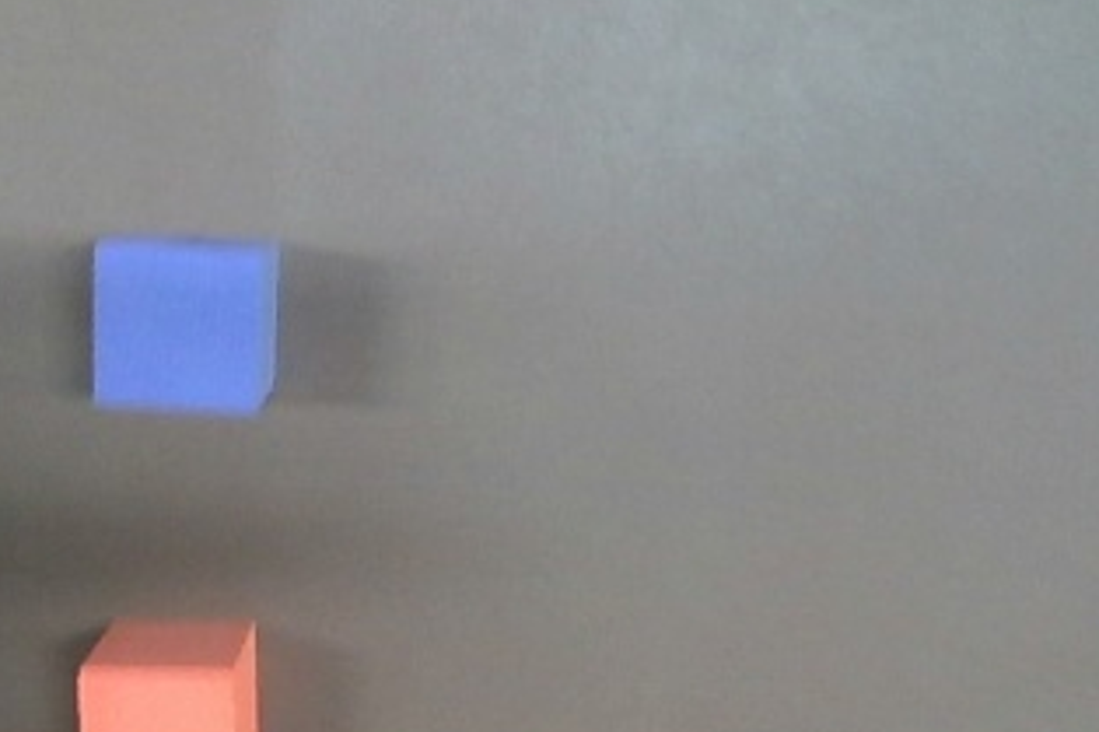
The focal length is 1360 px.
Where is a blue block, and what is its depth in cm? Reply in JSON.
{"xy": [180, 309], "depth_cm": 50.0}
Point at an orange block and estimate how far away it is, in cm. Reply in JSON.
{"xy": [166, 688], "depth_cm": 53.7}
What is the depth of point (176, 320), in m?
0.501
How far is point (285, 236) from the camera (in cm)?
55.0
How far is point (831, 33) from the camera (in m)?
0.528
